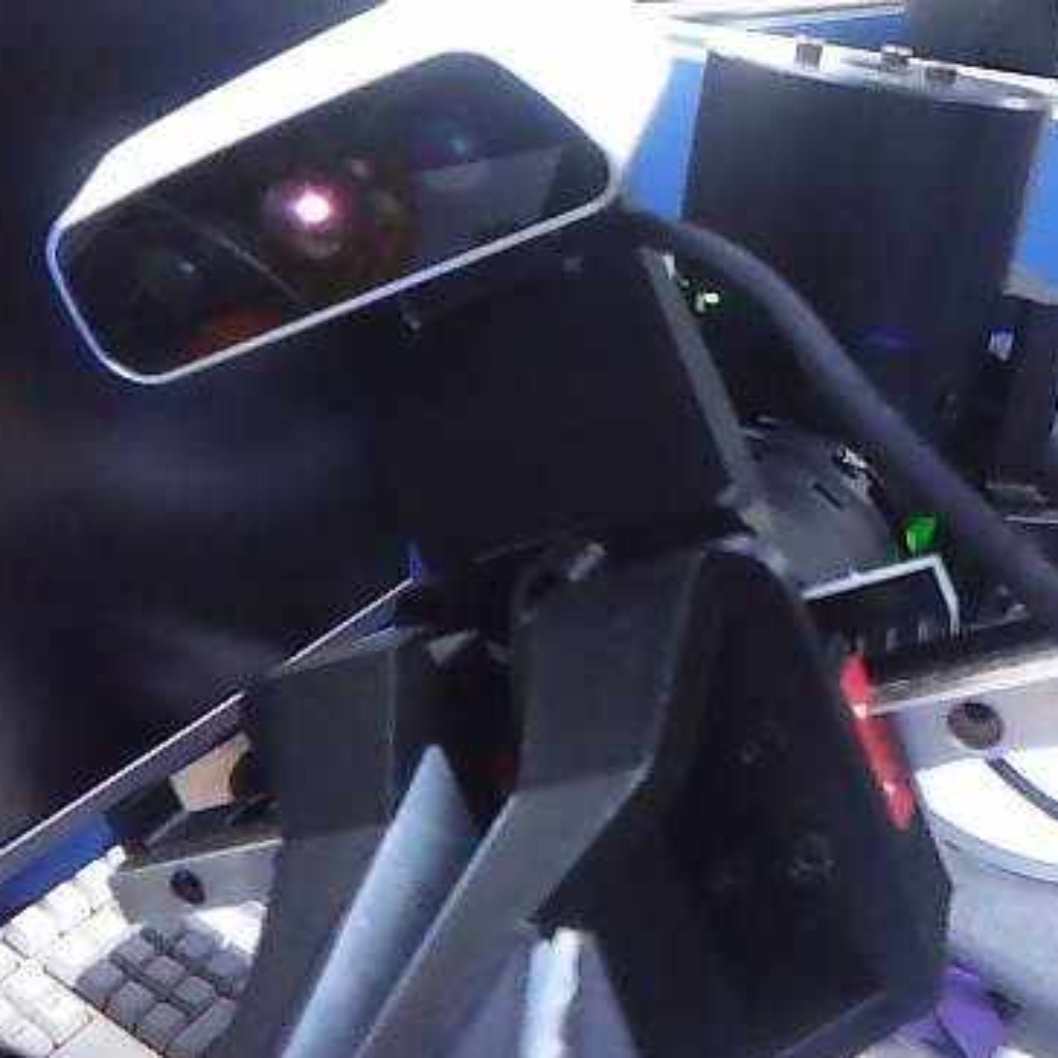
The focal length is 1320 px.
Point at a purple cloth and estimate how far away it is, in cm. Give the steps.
Position in the image: (966, 1027)
Opposite edges: (939, 1055), (987, 990)
Apparent size = sqrt((987 - 939)^2 + (1055 - 990)^2) = 81 px
Real size ≈ 4.1 cm
Depth = focal length * real size / apparent size = 1320 * 4.1 / 81 = 66.8 cm
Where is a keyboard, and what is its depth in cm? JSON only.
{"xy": [103, 998], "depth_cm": 62.0}
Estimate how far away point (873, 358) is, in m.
0.23
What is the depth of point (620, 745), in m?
0.14
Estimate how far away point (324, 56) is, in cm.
15.1
